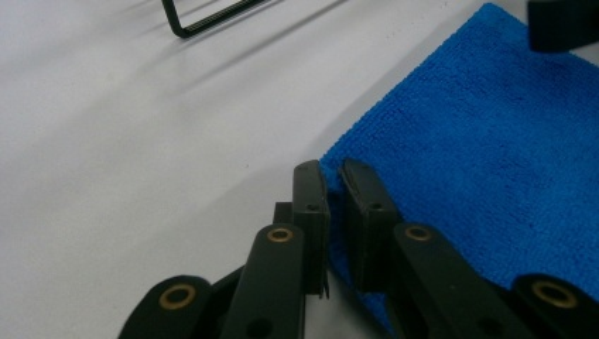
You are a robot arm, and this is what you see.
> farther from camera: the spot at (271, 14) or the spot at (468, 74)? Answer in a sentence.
Depth comparison of the spot at (271, 14) and the spot at (468, 74): the farther is the spot at (271, 14).
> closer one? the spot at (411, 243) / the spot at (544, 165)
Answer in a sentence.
Between the spot at (411, 243) and the spot at (544, 165), the one more in the foreground is the spot at (411, 243).
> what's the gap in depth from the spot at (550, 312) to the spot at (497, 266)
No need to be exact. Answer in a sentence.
With the spot at (550, 312) set to zero depth, the spot at (497, 266) sits at 4 centimeters.
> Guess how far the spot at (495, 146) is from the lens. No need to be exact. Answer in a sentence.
The distance from the camera to the spot at (495, 146) is 11 centimeters.
